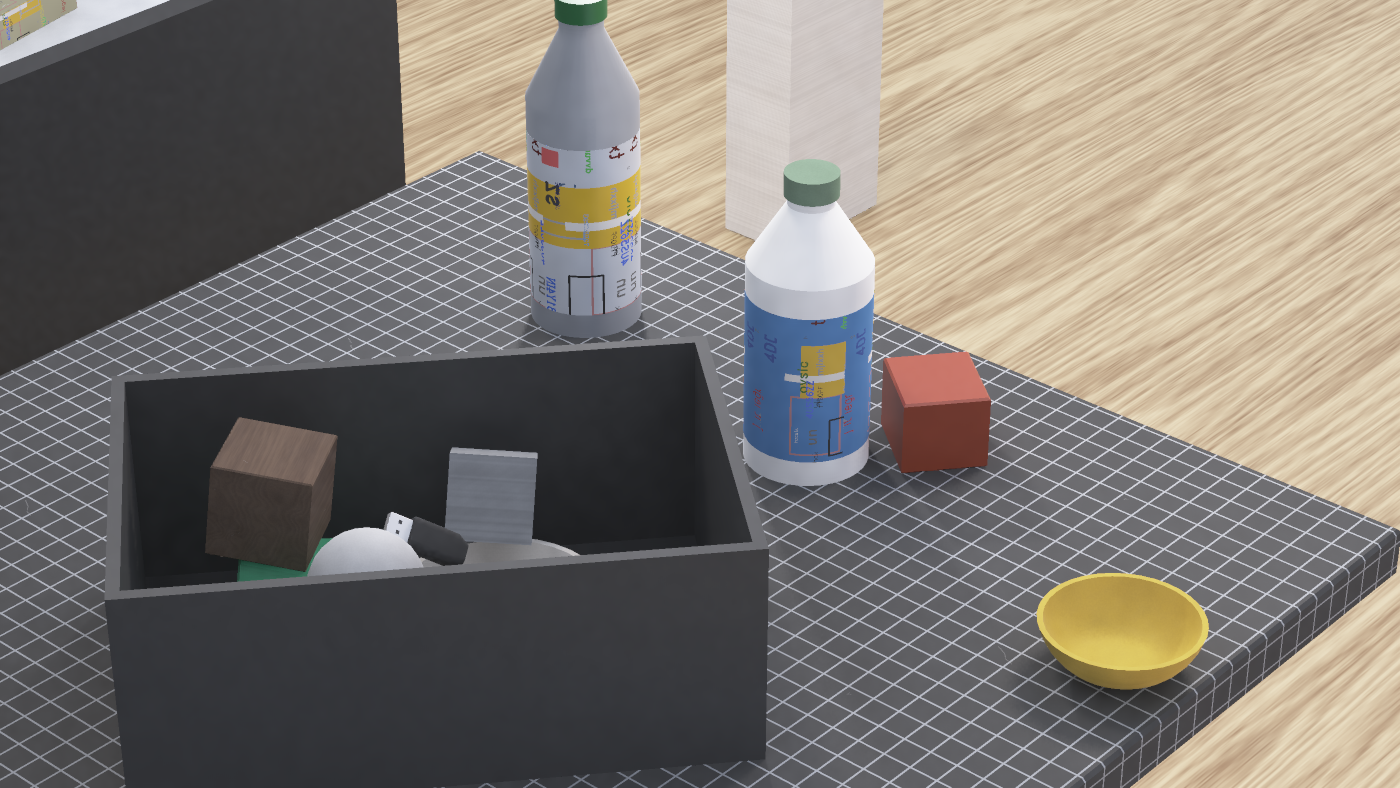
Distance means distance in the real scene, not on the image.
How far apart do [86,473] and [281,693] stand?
1.073 feet

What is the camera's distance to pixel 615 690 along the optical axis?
4.841ft

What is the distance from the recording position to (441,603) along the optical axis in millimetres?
1437

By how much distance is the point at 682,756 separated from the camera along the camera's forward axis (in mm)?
1501

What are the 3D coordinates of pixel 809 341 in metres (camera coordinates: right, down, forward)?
(0.058, -0.028, 1.673)

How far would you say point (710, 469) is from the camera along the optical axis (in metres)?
1.586

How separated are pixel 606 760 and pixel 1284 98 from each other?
2498 mm

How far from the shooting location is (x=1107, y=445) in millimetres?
1756

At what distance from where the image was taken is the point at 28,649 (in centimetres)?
158.5

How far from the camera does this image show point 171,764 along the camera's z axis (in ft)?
4.792

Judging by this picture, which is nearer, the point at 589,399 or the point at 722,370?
the point at 589,399

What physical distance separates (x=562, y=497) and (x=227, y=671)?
10.35 inches

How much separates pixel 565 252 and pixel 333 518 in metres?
0.270

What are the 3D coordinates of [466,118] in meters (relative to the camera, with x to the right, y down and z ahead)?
(-0.278, -0.328, 3.765)

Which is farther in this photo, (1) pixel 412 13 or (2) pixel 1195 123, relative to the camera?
(1) pixel 412 13

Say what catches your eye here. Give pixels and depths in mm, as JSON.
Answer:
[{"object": "plug", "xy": [428, 539], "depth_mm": 1510}, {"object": "bottle", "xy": [583, 180], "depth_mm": 1806}]

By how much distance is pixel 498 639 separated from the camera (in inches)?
57.14

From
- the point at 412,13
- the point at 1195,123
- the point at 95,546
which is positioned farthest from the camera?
the point at 412,13
